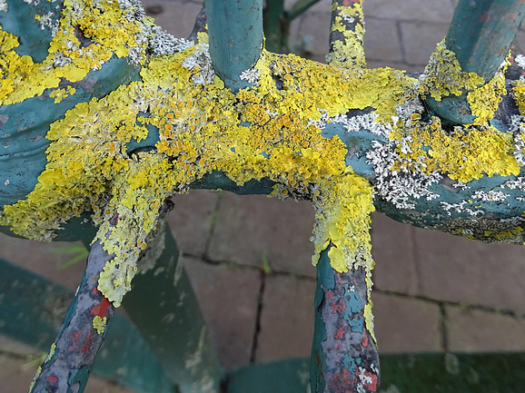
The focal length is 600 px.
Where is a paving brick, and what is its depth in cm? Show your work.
Position in the image: (227, 307)
Edge pixels: (215, 265), (243, 364)
Apparent size = sqrt((243 - 215)**2 + (364 - 265)**2) = 103 px
True size ~ 9.5 cm
Depth = focal length * true size / apparent size = 600 * 9.5 / 103 = 55.3 cm
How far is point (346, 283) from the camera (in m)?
0.201
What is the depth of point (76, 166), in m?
0.213
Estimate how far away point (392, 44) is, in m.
0.777
